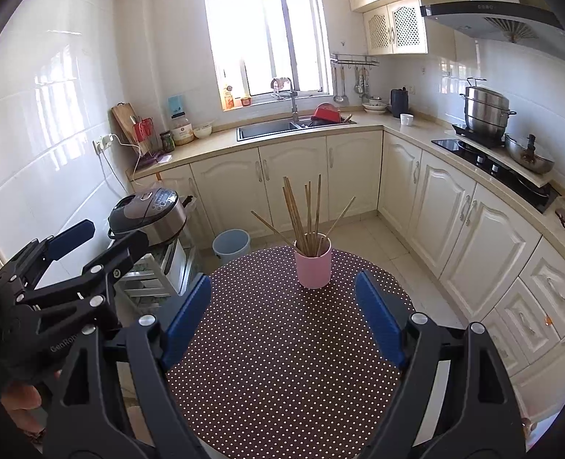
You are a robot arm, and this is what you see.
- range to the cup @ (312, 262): 17.9 inches
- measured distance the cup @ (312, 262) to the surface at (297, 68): 70.2 inches
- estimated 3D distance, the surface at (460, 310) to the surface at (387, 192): 38.4 inches
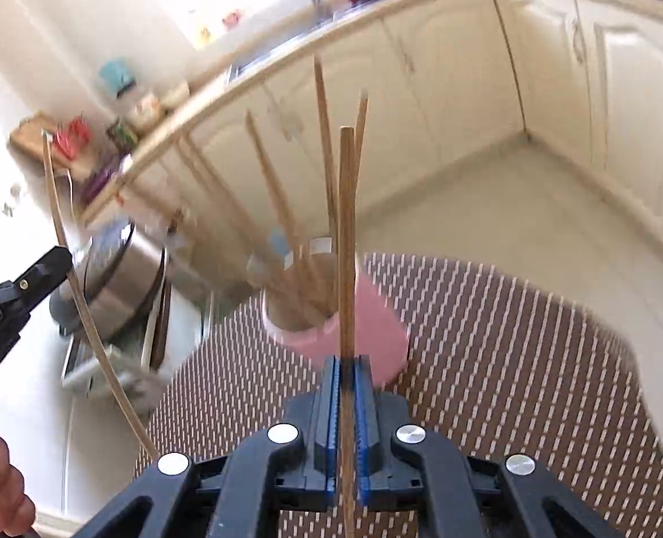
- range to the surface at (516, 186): 47.5 inches
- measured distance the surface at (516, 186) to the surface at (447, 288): 44.4 inches
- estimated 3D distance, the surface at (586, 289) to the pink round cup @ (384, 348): 36.8 inches
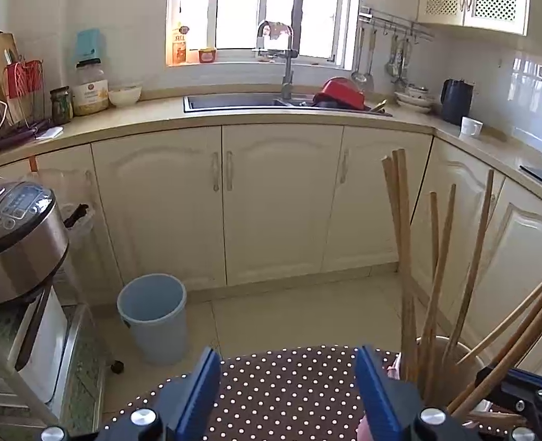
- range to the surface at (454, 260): 44.9 inches
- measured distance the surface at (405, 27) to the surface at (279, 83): 31.8 inches
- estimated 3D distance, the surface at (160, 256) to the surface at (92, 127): 21.1 inches
